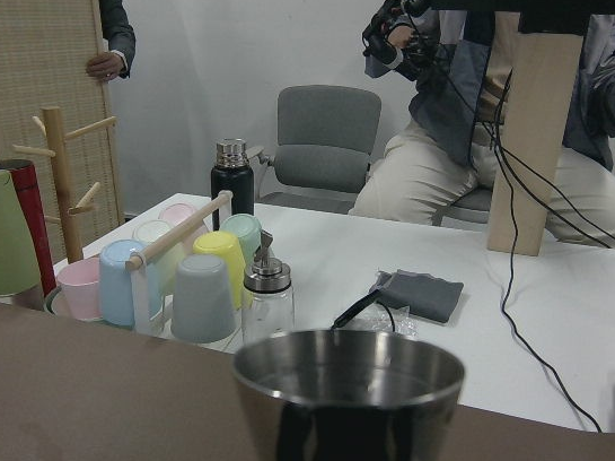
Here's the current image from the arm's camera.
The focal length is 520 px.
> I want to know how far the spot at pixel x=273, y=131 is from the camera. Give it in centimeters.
242.0 cm.
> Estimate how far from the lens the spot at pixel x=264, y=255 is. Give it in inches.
21.8 in.
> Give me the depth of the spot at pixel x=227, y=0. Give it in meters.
2.252 m.
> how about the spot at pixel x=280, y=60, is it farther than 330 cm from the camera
Nope.
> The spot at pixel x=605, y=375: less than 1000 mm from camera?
Yep.
